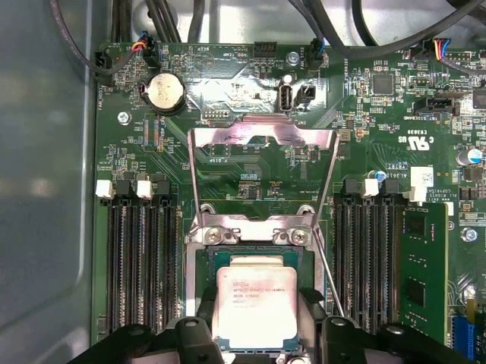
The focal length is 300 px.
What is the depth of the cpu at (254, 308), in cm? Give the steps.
Real size ≈ 4.4 cm
Endpoints: (254, 266), (254, 348)
Apparent size = 348 - 266 = 82 px
Depth = focal length · real size / apparent size = 300 · 4.4 / 82 = 16.1 cm
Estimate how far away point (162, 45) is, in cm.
17.1
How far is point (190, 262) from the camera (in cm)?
16.4
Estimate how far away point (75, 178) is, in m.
0.15
